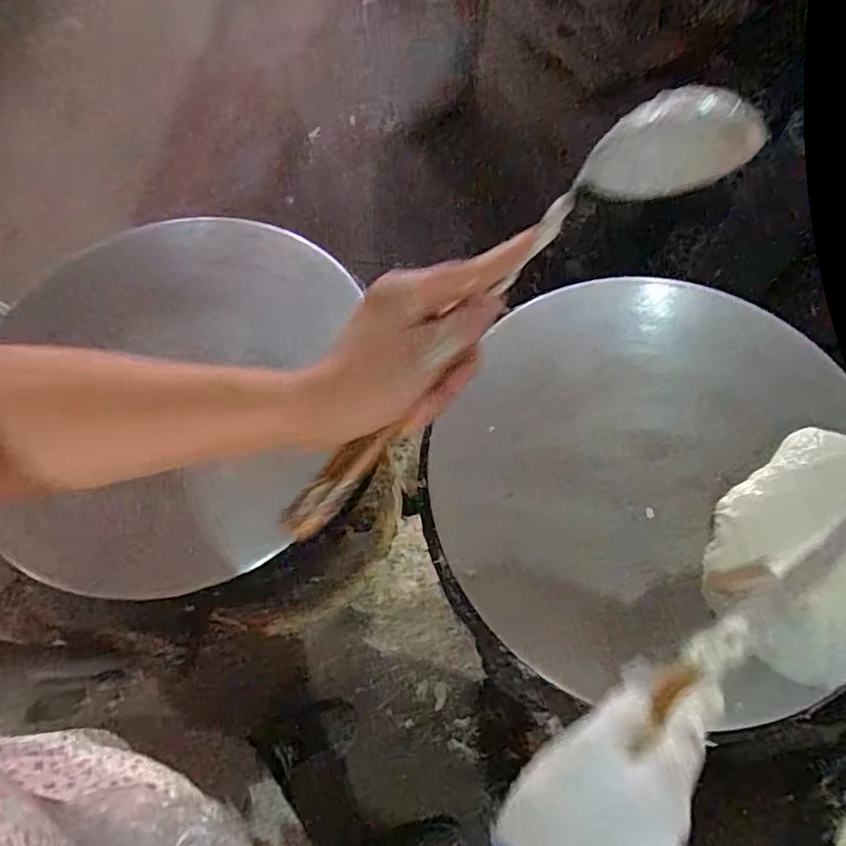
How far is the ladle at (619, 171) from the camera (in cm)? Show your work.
Edges: (285, 517), (759, 109)
True span ≈ 36.5 cm
Span in pixels = sqrt((759 - 285)^2 + (517 - 109)^2) = 625 px
Focal length ≈ 610 px
Depth = focal length * true span / span in pixels = 610 * 36.5 / 625 = 35.6 cm
